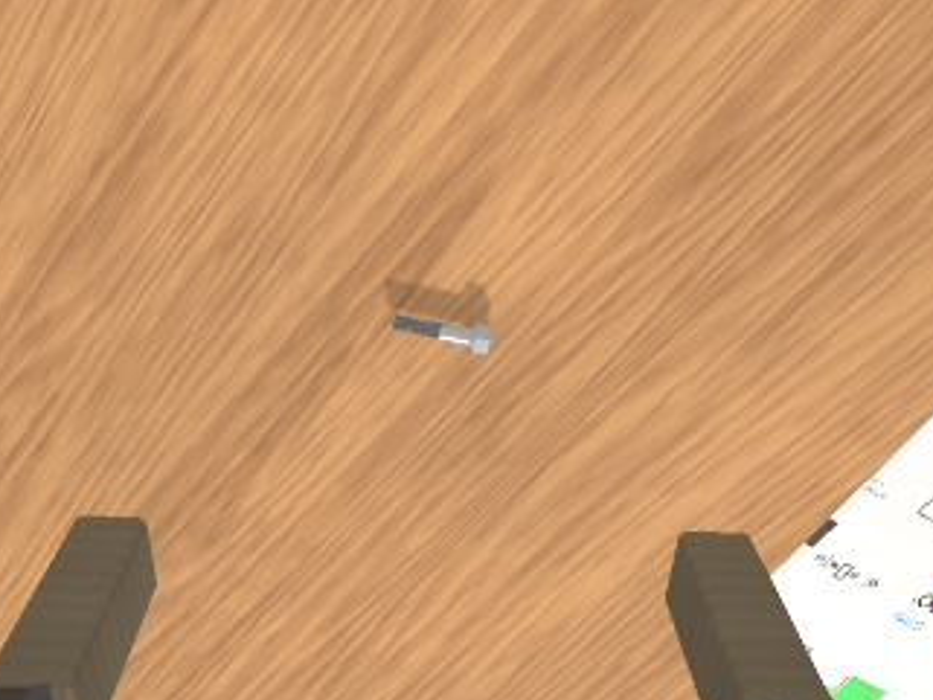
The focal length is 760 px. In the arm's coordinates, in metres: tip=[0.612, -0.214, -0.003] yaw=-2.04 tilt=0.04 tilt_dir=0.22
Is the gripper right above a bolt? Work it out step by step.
Bolt: at (449, 332)
Going straight down, the gripper lands at: (424, 332)
Gap right in the image ≈ 0.005 m
Gap up in the image ≈ 0.003 m
Image right, in the arm's axes = (cos(yaw), sin(yaw)) = (cos(-2.04), sin(-2.04)) = (-0.452, -0.892)
Image up, in the arm's axes = (-sin(yaw), cos(yaw)) = (0.892, -0.452)
Move = gap right × image right + gap up × image up = 0.005 × (-0.452, -0.892) + 0.003 × (0.892, -0.452) = (0.000, -0.006) m
New position = tip + move = (0.612, -0.214) + (0.000, -0.006) = (0.612, -0.220) m
Distance to move = √(0.000² + (-0.006)²) = 0.006 m
Lined up (within 0.02 m)? 0.006 < 0.02, so yes
